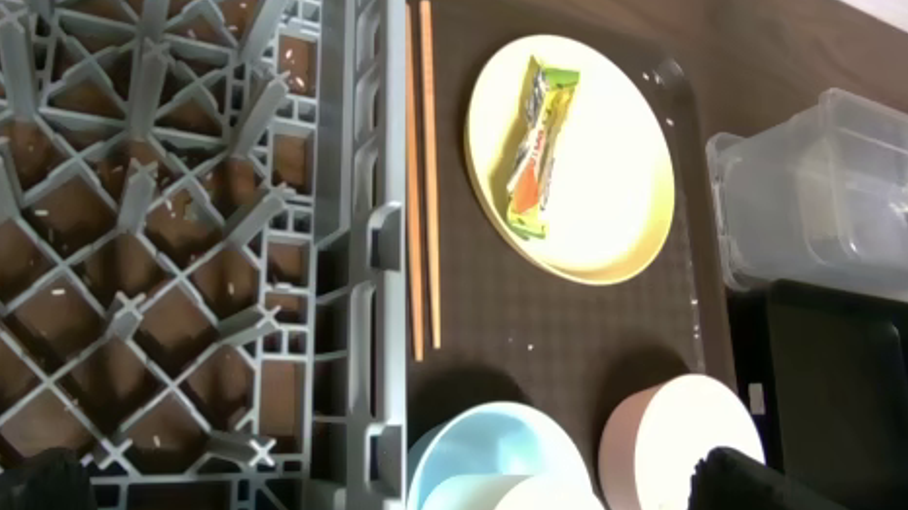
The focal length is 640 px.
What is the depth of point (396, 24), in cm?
30.4
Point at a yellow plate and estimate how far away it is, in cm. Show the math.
Position in the image: (608, 203)
Edge pixels: (482, 74), (658, 250)
Apparent size = sqrt((658 - 482)**2 + (250 - 74)**2) = 249 px
Real size ~ 18.3 cm
Distance from the camera = focal length * real size / apparent size = 640 * 18.3 / 249 = 47.0 cm
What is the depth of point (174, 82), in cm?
34.0
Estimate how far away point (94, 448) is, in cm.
28.9
